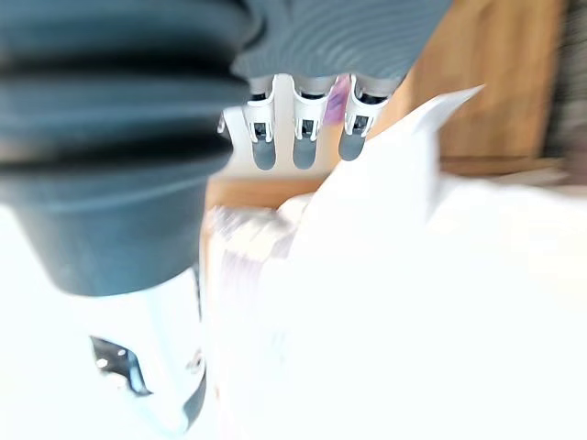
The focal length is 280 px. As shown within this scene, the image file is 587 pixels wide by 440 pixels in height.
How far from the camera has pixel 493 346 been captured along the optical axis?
0.216m

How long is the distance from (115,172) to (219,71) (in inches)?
1.13

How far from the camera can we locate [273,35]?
61 mm

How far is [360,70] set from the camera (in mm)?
77

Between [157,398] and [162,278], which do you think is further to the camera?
[157,398]

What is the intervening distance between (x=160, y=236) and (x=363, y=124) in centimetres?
12.1

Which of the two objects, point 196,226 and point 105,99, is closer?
point 105,99

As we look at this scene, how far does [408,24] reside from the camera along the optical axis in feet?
0.207

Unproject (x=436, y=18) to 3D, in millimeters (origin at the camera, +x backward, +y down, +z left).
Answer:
(-62, -48, -34)

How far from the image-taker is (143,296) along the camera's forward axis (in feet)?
0.233

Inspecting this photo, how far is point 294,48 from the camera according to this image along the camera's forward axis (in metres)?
0.065

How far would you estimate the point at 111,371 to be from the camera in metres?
0.099

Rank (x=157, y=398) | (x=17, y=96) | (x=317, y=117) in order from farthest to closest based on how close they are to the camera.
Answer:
(x=317, y=117), (x=157, y=398), (x=17, y=96)

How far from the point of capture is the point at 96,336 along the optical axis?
89 millimetres

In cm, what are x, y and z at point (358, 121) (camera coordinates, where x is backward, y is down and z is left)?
(-14.4, -5.7, -3.7)

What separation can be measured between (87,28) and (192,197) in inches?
1.37

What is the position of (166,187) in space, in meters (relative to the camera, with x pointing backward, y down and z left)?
(-0.059, -0.009, 0.025)

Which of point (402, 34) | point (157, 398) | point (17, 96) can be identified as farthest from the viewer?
point (157, 398)

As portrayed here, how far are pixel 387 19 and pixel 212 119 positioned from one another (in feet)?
0.145

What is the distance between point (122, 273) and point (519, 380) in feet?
0.898

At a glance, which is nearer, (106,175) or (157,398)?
(106,175)

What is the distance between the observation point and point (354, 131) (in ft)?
0.504
